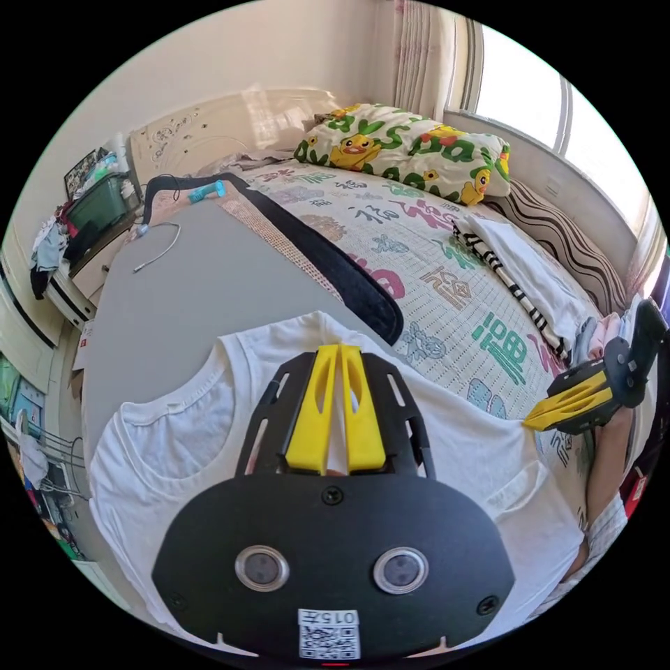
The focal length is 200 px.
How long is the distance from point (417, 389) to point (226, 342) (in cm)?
23.5

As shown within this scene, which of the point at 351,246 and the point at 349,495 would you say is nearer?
the point at 349,495

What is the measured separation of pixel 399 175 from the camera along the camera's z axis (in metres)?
0.678

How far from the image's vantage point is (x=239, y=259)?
0.339m

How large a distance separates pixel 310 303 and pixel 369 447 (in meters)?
0.234

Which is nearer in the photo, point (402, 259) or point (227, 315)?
point (227, 315)

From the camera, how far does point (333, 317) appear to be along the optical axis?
0.257 m

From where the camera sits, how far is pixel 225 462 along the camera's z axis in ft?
0.524

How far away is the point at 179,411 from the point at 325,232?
0.429 metres

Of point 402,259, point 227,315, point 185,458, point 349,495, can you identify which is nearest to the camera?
point 349,495

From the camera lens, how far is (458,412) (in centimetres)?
18.8

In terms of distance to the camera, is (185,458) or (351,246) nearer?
(185,458)

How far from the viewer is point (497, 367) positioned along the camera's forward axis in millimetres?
235

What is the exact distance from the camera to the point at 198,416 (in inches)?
7.15

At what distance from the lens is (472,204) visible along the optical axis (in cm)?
63.3

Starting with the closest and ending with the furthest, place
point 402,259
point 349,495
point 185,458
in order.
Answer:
point 349,495
point 185,458
point 402,259

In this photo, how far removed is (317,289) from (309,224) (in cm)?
25.2

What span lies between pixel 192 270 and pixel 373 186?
71.8 cm

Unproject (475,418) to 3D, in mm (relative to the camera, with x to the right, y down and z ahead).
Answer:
(160, 89, 182)

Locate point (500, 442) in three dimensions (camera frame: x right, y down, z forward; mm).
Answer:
(197, 122, 165)

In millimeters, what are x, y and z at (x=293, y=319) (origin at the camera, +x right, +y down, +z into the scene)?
(-57, -29, 252)

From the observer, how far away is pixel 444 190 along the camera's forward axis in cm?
61.7

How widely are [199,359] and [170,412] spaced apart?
79 millimetres
